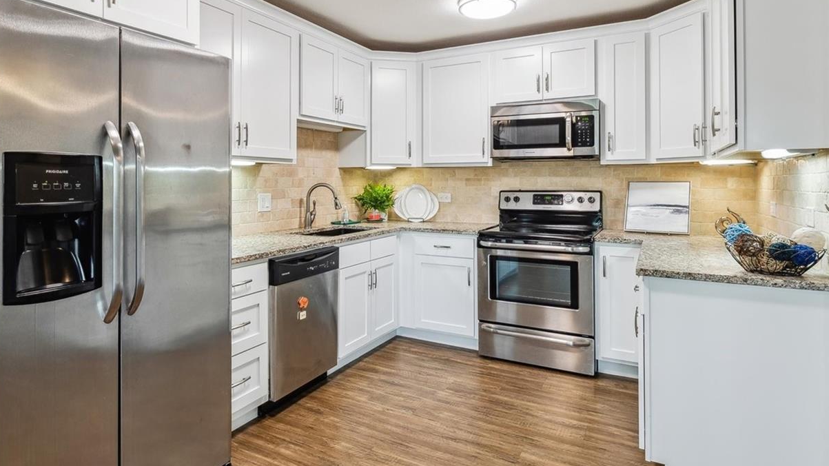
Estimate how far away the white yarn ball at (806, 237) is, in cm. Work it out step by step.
Opposite edges: (792, 234), (826, 246)
Physical size ≈ 14.0 cm
Apparent size = √((826 - 792)² + (246 - 234)²) = 36 px
Focal length ≈ 500 px
Depth = focal length × physical size / apparent size = 500 × 14.0 / 36 = 194.4 cm
